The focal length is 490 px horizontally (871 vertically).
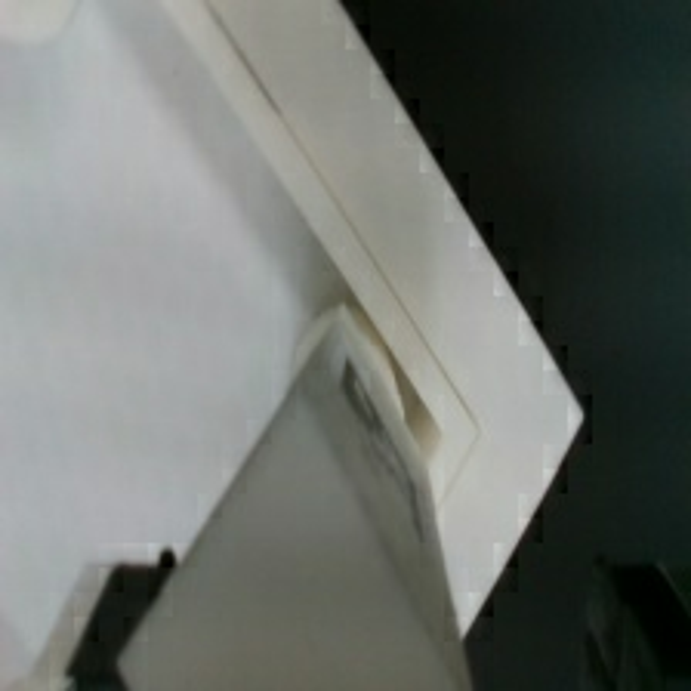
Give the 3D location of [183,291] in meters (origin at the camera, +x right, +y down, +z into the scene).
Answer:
(-0.049, -0.008, 0.144)

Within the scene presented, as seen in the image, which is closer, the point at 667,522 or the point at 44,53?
the point at 44,53

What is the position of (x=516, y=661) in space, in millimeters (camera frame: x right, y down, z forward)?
(57, 63, 169)

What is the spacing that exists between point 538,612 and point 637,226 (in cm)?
7.8

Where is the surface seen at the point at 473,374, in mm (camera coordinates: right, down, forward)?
(32, 5, 125)

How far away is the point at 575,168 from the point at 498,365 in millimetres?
50

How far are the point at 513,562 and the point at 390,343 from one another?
2.91 inches

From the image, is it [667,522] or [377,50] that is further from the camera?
[667,522]

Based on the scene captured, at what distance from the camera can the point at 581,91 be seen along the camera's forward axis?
0.14 metres

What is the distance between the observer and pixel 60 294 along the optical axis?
0.14m

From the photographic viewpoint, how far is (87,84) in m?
0.14

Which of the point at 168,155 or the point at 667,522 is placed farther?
the point at 667,522

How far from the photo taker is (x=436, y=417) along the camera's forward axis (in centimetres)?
12.5

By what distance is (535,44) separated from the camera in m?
0.14

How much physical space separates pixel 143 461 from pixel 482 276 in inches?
4.12

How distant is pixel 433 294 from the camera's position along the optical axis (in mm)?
122

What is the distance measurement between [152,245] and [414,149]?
78mm

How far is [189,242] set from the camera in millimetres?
142

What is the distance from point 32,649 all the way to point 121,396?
0.06m

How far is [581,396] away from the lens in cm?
15.8

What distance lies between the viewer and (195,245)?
0.467 ft
